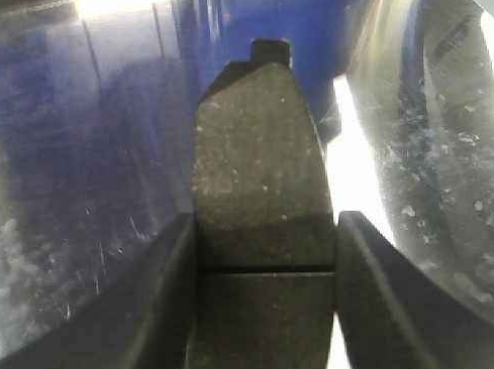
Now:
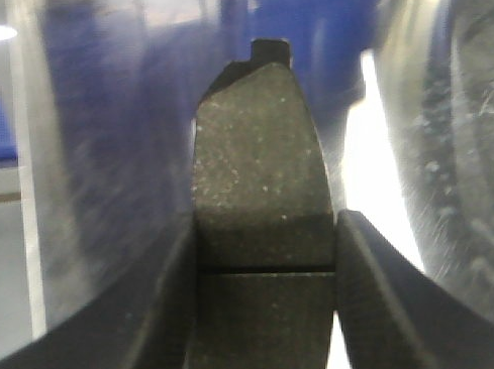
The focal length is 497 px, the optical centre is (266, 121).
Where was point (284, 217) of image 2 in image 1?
moved
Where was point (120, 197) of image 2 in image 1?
[64, 278]
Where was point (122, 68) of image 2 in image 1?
[66, 116]
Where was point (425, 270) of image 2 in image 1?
hidden
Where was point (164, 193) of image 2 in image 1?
[115, 267]
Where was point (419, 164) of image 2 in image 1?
[396, 205]
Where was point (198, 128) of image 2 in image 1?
moved
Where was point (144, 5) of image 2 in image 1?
[90, 39]
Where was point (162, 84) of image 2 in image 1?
[111, 132]
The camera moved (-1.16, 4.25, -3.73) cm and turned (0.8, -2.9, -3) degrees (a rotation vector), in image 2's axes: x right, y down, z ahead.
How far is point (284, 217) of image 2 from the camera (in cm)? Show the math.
Same point in image 1: it moved, so can't triangulate
Depth by eye ≈ 11.6 cm
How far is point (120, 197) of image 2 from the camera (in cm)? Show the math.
Same point in image 1: (64, 278)
Lens distortion: small
Corrected for the turn = (64, 278) rotated by (-0.8, 2.9, 3) degrees = (84, 273)
Disparity in y = 273 - 197 = 76 px
Pixels from centre = 273 - 121 = 152 px
Depth = (focal length × move down - pixels from centre × move ahead) / disparity = (497 × 4.25 - 152 × (-3.73)) / 76 = (2112.25 - (-566.96)) / 76 = 2679.21 / 76 = 35.3 cm
